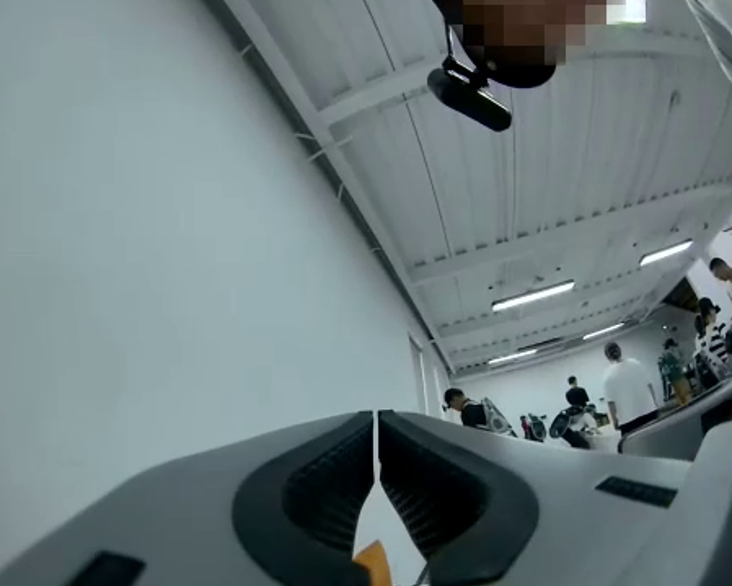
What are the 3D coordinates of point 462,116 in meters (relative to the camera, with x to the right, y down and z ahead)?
(0.659, -1.223, 1.422)

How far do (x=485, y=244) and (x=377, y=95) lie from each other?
1886 mm

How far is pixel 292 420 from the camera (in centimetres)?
73.8

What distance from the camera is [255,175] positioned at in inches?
35.73

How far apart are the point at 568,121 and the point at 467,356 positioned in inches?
177.72

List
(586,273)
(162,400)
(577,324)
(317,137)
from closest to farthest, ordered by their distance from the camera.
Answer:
1. (162,400)
2. (317,137)
3. (586,273)
4. (577,324)

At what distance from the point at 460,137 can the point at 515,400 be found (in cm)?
549.0

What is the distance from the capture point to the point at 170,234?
0.516 meters

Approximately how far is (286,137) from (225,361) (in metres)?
1.250

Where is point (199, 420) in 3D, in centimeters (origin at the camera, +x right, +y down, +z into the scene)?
(-37.1, 28.4, 45.8)

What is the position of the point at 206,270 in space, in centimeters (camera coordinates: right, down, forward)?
(-43.2, -6.1, 60.2)

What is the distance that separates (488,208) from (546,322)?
11.259ft

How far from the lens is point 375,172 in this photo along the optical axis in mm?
1784

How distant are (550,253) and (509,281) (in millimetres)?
654

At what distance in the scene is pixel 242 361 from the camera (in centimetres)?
63.3

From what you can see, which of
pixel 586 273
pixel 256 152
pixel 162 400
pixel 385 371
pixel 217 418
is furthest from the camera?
pixel 586 273

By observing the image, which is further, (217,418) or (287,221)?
(287,221)

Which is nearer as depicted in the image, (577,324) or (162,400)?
(162,400)

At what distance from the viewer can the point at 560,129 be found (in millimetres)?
1408

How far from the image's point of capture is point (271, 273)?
34.17 inches

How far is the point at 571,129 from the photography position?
1.390 metres

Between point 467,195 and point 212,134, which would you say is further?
point 467,195

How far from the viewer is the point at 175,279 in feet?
1.668
